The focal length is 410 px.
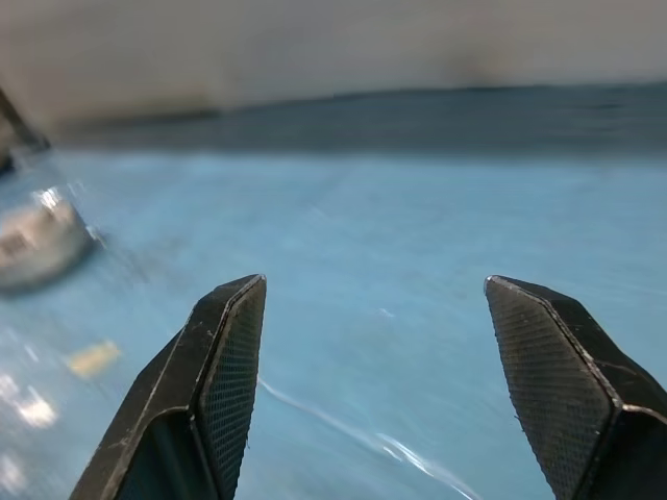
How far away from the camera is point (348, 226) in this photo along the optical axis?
32.0 cm

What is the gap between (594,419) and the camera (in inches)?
2.45

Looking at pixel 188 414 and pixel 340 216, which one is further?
pixel 340 216

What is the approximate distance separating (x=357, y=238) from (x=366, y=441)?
0.155 metres

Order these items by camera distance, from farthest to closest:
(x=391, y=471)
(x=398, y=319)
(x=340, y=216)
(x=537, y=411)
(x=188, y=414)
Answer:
(x=340, y=216), (x=398, y=319), (x=391, y=471), (x=537, y=411), (x=188, y=414)

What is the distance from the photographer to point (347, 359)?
0.212 meters

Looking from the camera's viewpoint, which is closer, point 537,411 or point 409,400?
point 537,411

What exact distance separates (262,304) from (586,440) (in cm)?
6.9

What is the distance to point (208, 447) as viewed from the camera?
0.064 meters

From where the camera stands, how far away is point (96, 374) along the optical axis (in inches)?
10.49

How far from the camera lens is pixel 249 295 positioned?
0.088 meters

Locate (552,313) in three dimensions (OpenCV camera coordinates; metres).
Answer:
(0.041, 0.012, 0.076)

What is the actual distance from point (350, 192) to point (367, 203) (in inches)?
1.27

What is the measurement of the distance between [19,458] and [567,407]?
277mm

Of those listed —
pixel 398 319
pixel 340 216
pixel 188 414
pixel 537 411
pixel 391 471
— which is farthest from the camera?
pixel 340 216

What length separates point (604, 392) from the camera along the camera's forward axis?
0.061 metres

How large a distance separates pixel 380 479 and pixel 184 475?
122 millimetres

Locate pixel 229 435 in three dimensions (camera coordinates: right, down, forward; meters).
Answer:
(-0.017, 0.033, 0.072)

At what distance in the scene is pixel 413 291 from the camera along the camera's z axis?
9.37 inches

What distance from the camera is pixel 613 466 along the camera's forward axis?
61 millimetres

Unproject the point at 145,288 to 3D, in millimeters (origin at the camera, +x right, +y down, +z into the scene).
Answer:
(-151, 31, 338)

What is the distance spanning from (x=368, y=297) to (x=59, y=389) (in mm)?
209

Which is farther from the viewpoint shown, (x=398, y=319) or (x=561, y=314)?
(x=398, y=319)
